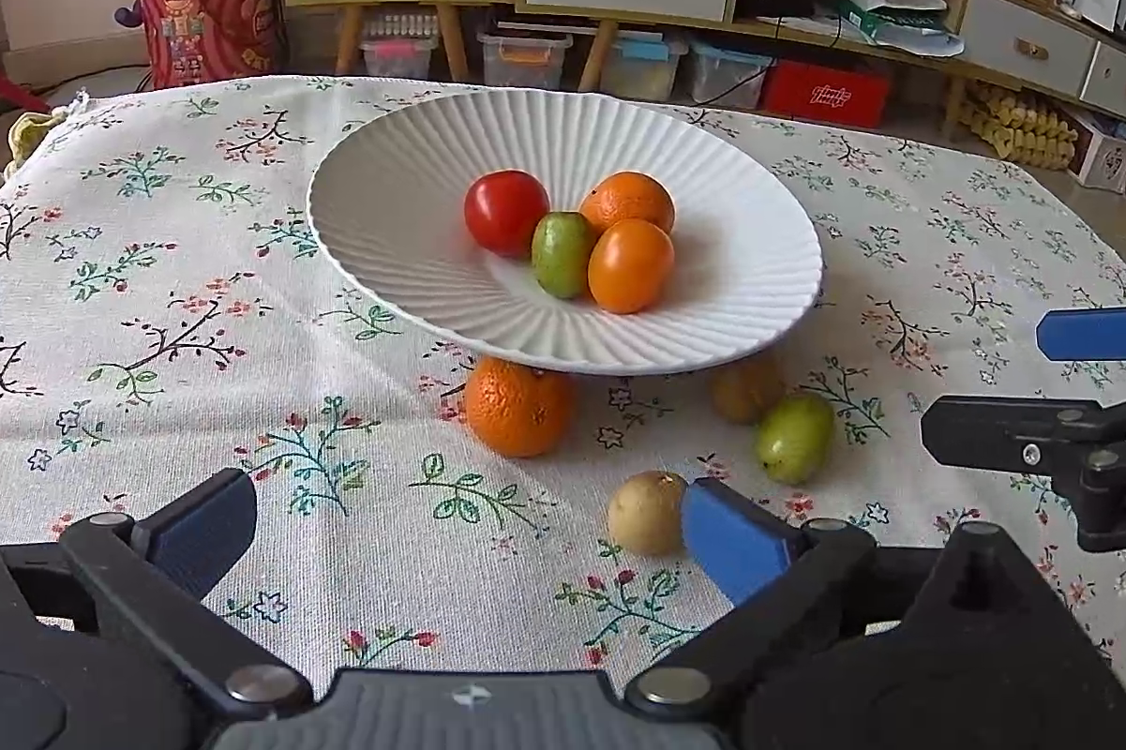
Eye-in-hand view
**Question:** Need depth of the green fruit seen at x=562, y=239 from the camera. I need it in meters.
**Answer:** I'd say 0.270 m.

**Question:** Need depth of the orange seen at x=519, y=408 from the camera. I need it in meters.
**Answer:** I'd say 0.214 m.

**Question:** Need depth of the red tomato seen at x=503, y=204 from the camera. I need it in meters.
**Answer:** I'd say 0.285 m.

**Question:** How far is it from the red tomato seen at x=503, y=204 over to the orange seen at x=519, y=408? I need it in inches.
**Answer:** They're about 4.1 in apart.

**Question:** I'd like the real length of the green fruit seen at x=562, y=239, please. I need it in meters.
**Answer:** My estimate is 0.034 m.

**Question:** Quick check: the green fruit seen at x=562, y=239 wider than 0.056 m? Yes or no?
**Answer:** No

